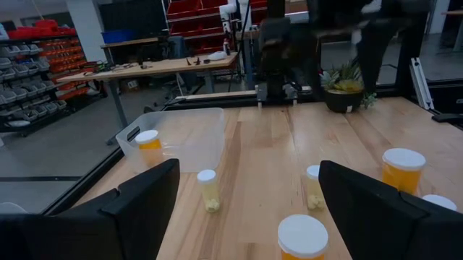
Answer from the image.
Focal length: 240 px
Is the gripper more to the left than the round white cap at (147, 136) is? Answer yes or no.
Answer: no
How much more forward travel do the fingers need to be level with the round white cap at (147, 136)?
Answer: 322 mm
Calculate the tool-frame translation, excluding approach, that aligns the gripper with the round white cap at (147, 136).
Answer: 176 mm to the left, then 106 mm down
